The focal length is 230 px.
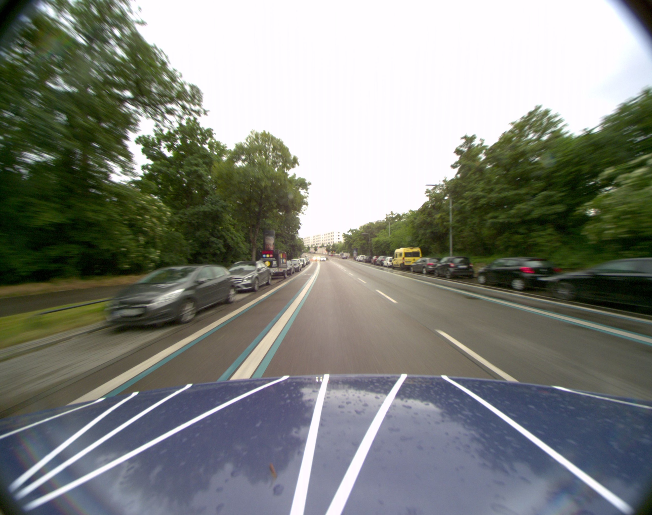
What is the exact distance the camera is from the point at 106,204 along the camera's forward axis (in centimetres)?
1202

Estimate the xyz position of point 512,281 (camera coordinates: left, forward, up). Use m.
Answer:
(-8.27, 10.22, -0.96)

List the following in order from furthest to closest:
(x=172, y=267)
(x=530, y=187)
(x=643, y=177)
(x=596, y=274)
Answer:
(x=172, y=267) → (x=530, y=187) → (x=643, y=177) → (x=596, y=274)

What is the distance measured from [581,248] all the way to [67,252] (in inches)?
977

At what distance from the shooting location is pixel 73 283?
1083cm

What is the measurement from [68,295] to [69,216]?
138 inches

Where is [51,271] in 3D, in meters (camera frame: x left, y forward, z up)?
(11.89, 9.88, -0.48)

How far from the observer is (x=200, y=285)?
628 cm

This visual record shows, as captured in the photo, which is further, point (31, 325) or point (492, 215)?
point (492, 215)

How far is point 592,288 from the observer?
687 centimetres

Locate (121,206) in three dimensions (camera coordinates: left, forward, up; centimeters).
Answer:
(1196, 1330, 310)

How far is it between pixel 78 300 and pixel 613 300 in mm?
17923

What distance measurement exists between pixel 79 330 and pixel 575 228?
2172cm

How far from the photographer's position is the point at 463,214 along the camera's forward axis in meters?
19.9

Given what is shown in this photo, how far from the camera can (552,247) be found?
48.4ft

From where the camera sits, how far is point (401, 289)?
10911 mm

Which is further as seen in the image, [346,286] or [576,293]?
[346,286]

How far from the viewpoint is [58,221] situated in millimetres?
9362

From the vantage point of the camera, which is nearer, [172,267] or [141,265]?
[141,265]

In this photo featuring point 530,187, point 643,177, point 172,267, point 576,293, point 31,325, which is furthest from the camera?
point 172,267

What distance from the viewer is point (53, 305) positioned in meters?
8.13

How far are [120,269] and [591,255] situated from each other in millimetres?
26650

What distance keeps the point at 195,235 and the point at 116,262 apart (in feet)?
32.7
